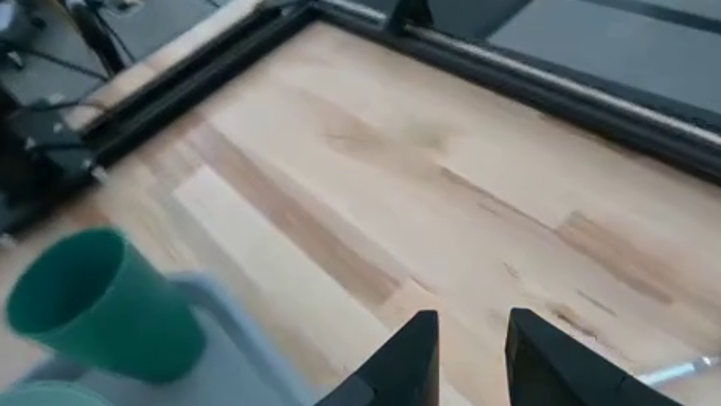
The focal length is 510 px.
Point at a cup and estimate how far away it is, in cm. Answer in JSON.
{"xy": [106, 310], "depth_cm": 29.7}
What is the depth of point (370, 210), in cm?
43.4
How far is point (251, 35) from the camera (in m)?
0.67
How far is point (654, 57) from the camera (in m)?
1.86
